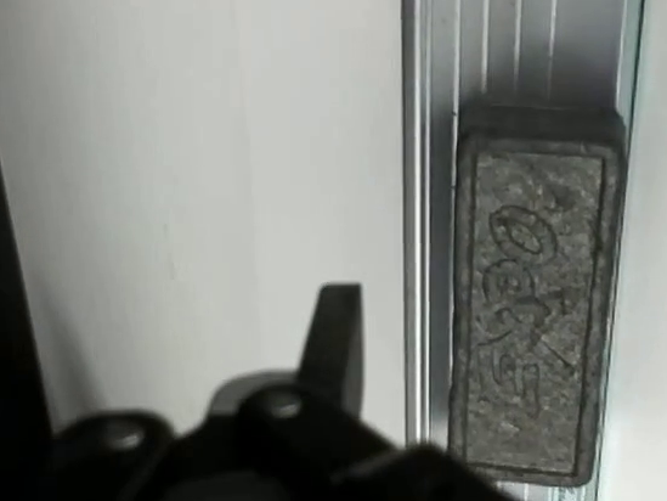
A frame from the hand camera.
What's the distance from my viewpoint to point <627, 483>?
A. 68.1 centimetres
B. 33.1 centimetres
B.
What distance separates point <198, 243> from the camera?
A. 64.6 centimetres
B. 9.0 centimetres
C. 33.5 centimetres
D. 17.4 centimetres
A.
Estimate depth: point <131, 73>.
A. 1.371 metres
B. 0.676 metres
B.
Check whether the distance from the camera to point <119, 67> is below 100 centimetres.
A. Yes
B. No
A.
